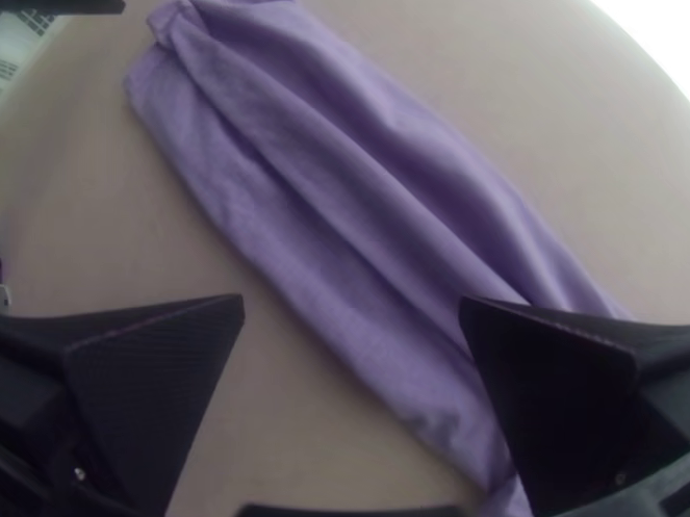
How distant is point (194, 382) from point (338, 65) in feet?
0.623

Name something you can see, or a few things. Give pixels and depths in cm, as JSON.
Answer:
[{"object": "t-shirt", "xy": [342, 182], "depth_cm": 20.4}]

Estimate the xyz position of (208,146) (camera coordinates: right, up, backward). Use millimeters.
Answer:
(-99, 79, -235)

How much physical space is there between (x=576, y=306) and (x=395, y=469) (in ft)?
0.499

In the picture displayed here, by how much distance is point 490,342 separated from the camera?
8.9 centimetres

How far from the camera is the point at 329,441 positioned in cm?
21.2

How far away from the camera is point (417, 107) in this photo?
21.3 centimetres

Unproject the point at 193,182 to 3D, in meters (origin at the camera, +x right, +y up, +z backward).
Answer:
(-0.109, 0.052, -0.235)

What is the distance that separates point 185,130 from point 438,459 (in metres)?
0.293

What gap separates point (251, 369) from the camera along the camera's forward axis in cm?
22.3

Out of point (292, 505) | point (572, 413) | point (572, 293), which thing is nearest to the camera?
point (572, 413)

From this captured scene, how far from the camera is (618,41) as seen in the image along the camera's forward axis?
0.628 ft

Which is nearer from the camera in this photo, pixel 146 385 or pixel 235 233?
pixel 146 385

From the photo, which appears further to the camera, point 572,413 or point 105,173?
point 105,173

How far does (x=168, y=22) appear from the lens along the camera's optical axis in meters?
0.226

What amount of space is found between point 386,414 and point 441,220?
123 millimetres

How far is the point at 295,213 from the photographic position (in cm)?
22.0

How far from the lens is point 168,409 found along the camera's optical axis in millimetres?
67
